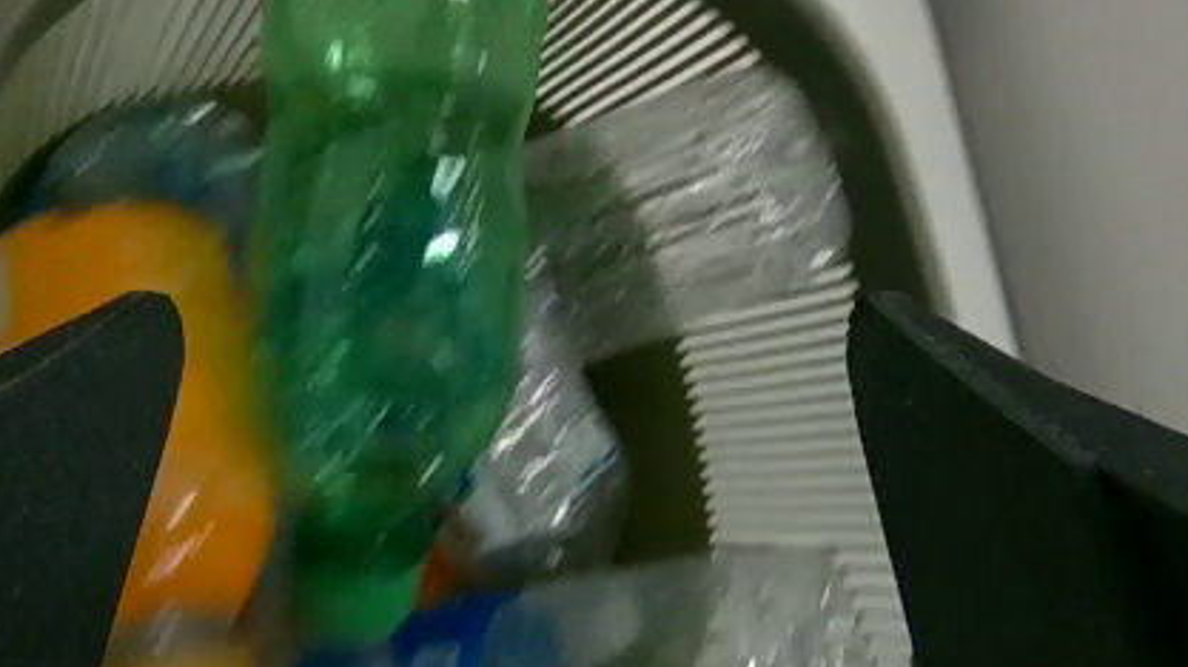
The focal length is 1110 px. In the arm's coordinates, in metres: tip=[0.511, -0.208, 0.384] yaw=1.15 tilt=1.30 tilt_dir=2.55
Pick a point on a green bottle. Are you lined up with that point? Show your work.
Green bottle: pixel (383, 352)
Going straight down, the gripper lands at: (301, 399)
Gap right in the picture ~ 0.012 m
Gap up in the picture ~ 0.009 m
Picture right, in the arm's axes = (cos(yaw), sin(yaw)) = (cos(1.15), sin(1.15)) = (0.408, 0.913)
Picture up, in the arm's axes = (-sin(yaw), cos(yaw)) = (-0.913, 0.408)
Move = gap right * picture right + gap up * picture up = 0.012 * (0.408, 0.913) + 0.009 * (-0.913, 0.408) = (-0.003, 0.015) m
Target = tip + move = (0.511, -0.208) + (-0.003, 0.015) = (0.508, -0.193) m
Length of the move = sqrt((-0.003)**2 + 0.015**2) = 0.015 m
Lined up (within 0.02 m)? 0.015 < 0.02, so yes
